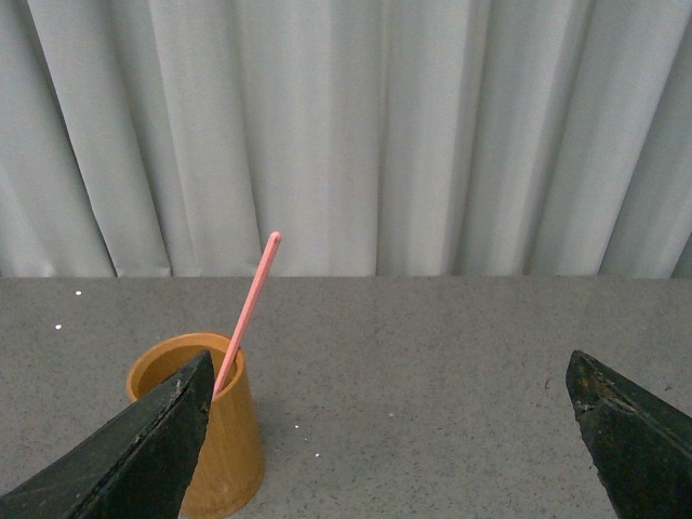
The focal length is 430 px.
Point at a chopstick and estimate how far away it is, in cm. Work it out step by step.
Pixel: (251, 306)
Opposite edges: (214, 398), (277, 231)
Size in pixels = √((277 − 214)² + (398 − 231)²) = 178 px
Real size ≈ 12.2 cm
Distance = focal length × real size ÷ size in pixels = 430 × 12.2 ÷ 178 = 29.5 cm
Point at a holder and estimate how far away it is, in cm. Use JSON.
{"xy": [223, 434], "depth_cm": 30.3}
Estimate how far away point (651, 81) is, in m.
0.520
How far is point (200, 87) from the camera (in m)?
0.502
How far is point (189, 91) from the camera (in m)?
0.502
